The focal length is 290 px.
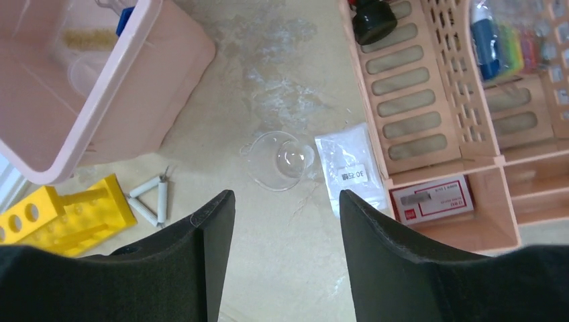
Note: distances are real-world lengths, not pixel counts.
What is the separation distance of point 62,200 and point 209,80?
22.4 cm

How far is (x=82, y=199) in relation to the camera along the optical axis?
363 millimetres

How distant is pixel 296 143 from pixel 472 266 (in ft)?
0.980

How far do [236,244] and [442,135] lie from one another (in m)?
0.268

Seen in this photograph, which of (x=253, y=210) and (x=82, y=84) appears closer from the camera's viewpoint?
(x=253, y=210)

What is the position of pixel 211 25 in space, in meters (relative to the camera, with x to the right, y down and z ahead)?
(-0.097, -0.175, 0.359)

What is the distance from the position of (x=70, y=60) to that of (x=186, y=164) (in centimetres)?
23.5

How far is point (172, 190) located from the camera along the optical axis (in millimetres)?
387

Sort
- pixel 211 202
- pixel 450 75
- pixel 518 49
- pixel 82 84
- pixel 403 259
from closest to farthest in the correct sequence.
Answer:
pixel 403 259
pixel 211 202
pixel 518 49
pixel 450 75
pixel 82 84

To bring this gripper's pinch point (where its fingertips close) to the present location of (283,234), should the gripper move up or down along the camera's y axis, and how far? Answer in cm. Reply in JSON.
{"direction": "down", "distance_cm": 6.7}

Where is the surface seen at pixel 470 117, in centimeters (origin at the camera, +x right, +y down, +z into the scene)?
(15.2, -4.1, 24.3)

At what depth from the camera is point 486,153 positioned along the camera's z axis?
0.228 m

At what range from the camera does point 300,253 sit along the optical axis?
1.134 ft

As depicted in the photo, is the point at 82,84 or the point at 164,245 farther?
the point at 82,84

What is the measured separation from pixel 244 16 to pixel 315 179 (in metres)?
0.212

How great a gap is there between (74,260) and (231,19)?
36.6cm

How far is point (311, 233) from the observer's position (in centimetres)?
34.1

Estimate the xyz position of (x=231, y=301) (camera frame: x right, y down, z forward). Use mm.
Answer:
(-76, 175, 374)

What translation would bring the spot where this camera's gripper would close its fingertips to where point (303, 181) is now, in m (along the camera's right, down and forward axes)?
(0.017, 0.003, 0.190)

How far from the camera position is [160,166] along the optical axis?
1.278ft

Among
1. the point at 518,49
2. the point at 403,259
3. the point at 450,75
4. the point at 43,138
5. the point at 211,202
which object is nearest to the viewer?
the point at 403,259

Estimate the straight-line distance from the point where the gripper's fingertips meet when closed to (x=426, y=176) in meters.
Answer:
0.151

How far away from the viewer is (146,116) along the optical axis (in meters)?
0.309

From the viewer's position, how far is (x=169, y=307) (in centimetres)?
6.9

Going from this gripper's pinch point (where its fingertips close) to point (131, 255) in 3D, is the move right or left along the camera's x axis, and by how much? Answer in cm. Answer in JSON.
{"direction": "left", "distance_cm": 3.5}

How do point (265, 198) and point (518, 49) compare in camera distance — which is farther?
point (265, 198)

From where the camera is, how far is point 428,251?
7.1 centimetres
